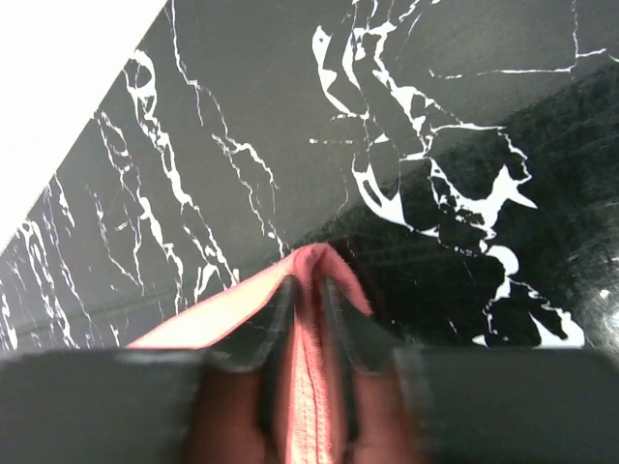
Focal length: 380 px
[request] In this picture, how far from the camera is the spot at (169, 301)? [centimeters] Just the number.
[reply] 22.0
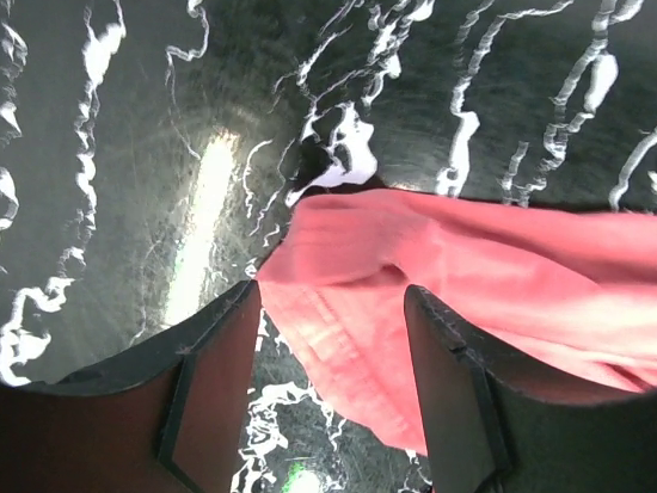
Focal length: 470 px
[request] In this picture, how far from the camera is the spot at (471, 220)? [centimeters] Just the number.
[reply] 23.3
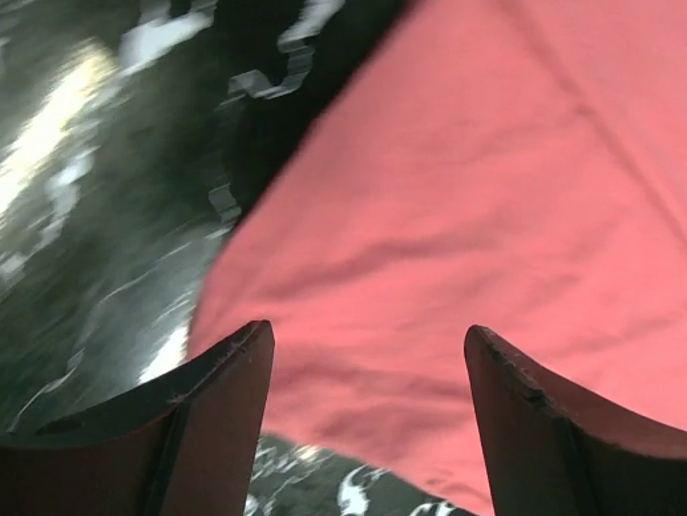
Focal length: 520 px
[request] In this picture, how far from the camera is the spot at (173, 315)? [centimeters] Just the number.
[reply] 22.0
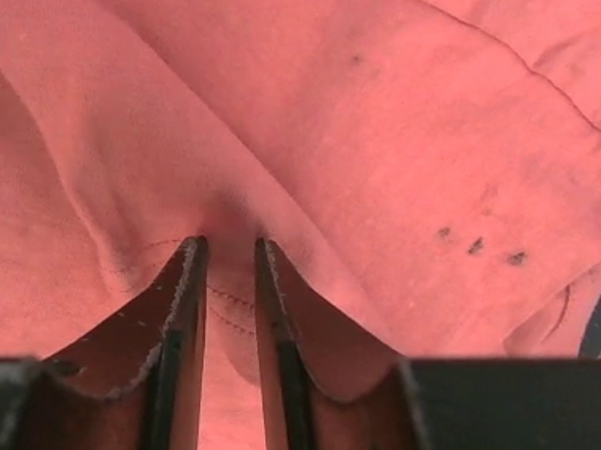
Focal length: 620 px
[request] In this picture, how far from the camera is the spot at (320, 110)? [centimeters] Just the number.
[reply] 17.0
